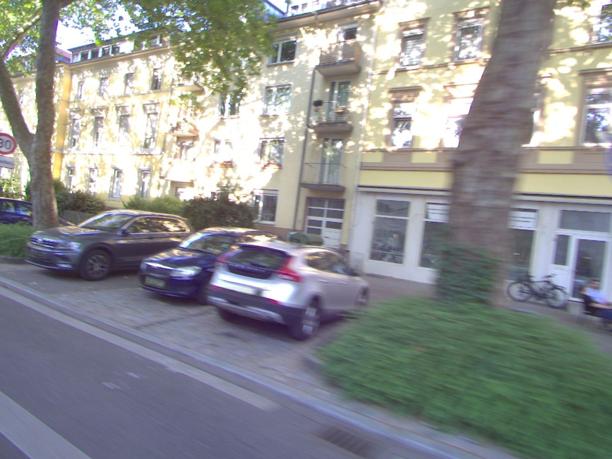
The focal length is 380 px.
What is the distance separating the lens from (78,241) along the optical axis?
814 centimetres

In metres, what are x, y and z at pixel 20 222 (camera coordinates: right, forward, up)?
(-10.12, 13.15, 0.25)

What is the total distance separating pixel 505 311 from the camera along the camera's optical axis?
5.17m

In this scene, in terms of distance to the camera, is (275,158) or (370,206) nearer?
(370,206)

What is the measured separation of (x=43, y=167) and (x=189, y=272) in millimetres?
7213

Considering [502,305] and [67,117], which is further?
[67,117]

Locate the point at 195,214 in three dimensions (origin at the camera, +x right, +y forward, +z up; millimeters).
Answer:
(-5306, 18033, 706)

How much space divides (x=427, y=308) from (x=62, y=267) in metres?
7.54

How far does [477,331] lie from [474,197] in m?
1.70

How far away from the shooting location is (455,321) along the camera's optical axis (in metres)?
4.65

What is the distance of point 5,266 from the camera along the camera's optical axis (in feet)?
29.7

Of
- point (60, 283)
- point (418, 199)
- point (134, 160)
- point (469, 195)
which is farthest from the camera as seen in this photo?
point (134, 160)

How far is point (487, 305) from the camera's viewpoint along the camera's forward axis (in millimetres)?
5171

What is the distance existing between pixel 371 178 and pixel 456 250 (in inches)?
499

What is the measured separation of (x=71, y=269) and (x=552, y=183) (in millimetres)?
15653

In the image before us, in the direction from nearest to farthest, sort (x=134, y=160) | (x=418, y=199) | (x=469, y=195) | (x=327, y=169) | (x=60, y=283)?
(x=469, y=195), (x=60, y=283), (x=418, y=199), (x=327, y=169), (x=134, y=160)

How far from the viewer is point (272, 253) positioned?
19.7 ft

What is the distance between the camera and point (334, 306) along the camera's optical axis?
6.81 m

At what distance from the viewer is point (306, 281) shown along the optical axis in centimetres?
582

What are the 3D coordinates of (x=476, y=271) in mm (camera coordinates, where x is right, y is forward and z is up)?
(2320, 5176, -543)

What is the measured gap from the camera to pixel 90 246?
27.1ft

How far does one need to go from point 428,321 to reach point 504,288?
1.27 meters
